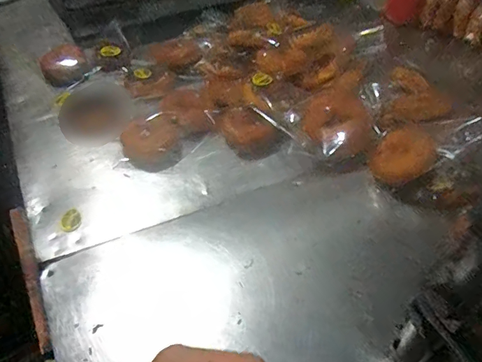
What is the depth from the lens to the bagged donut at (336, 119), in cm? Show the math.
Opposite edges: (300, 123), (371, 123)
Actual size across the view ≈ 11.7 cm
Size in the image = 371 − 300 = 71 px
Focal length ≈ 430 px
Depth = focal length × actual size / size in the image = 430 × 11.7 / 71 = 70.9 cm
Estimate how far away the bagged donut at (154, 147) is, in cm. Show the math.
Opposite edges: (120, 141), (181, 141)
Actual size across the view ≈ 10.2 cm
Size in the image = 181 − 120 = 61 px
Depth = focal length × actual size / size in the image = 430 × 10.2 / 61 = 71.9 cm
